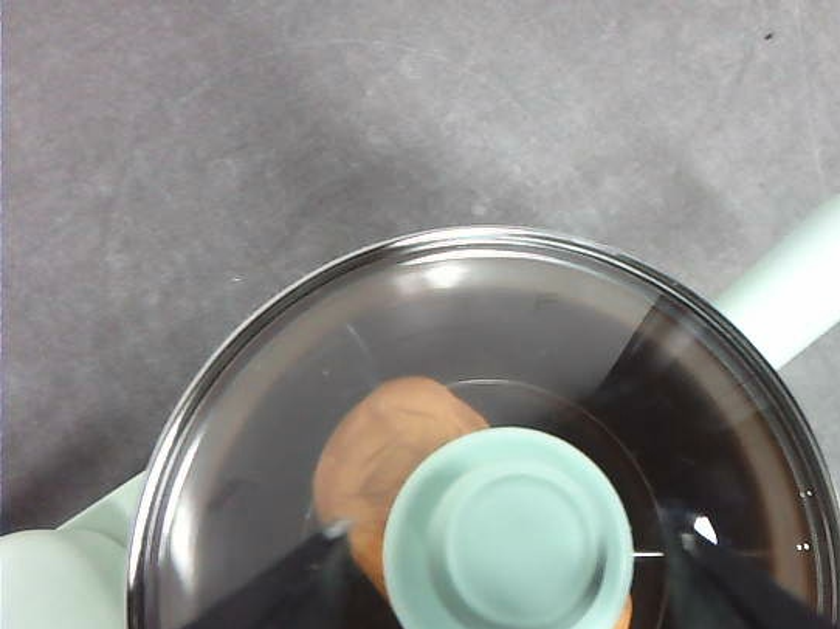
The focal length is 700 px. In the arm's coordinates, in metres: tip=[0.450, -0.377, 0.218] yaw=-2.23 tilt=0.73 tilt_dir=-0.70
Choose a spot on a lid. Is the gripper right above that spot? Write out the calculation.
Lid: pixel (488, 494)
Going straight down, the gripper lands at: (513, 541)
Offset right in the image ≈ -0.005 m
Offset up in the image ≈ 0.006 m
Image right, in the arm's axes = (cos(yaw), sin(yaw)) = (cos(-2.23), sin(-2.23)) = (-0.612, -0.790)
Image up, in the arm's axes = (-sin(yaw), cos(yaw)) = (0.790, -0.612)
Move = offset right * image right + offset up * image up = -0.005 * (-0.612, -0.790) + 0.006 * (0.790, -0.612) = (0.008, 0.000) m
Goal = tip + move = (0.450, -0.377) + (0.008, 0.000) = (0.458, -0.377) m
Distance to move = sqrt(0.008^2 + 0.000^2) = 0.008 m
Lined up (within 0.02 m)? 0.008 < 0.02, so yes
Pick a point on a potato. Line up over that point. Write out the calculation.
Potato: pixel (388, 467)
Going straight down, the gripper lands at: (513, 541)
Offset right in the image ≈ -0.029 m
Offset up in the image ≈ 0.022 m
Image right, in the arm's axes = (cos(yaw), sin(yaw)) = (cos(-2.23), sin(-2.23)) = (-0.612, -0.790)
Image up, in the arm's axes = (-sin(yaw), cos(yaw)) = (0.790, -0.612)
Move = offset right * image right + offset up * image up = -0.029 * (-0.612, -0.790) + 0.022 * (0.790, -0.612) = (0.035, 0.009) m
Goal = tip + move = (0.450, -0.377) + (0.035, 0.009) = (0.485, -0.368) m
Distance to move = sqrt(0.035^2 + 0.009^2) = 0.036 m
Lined up before moving (within 0.02 m)? 0.036 >= 0.02, so no
